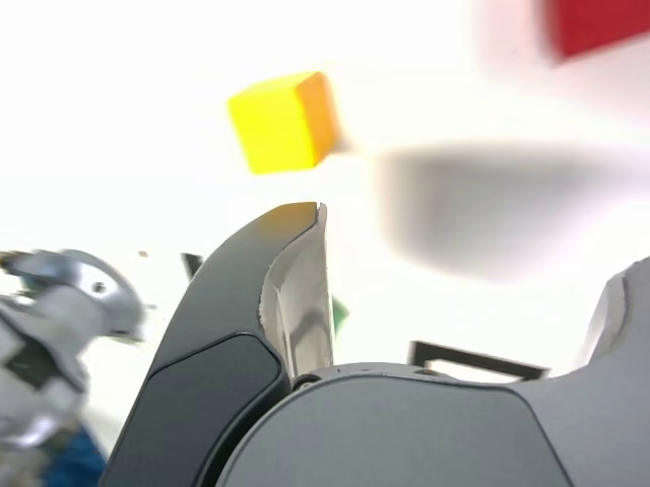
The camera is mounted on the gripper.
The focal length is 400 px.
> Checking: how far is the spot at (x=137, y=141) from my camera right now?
0.274 meters
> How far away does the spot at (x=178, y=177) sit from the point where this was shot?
0.281 meters
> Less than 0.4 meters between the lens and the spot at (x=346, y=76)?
yes
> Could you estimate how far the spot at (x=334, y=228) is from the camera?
0.265 meters
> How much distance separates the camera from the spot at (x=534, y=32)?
0.172 meters
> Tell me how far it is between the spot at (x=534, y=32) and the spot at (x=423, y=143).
0.069 meters
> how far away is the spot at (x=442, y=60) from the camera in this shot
0.189 meters
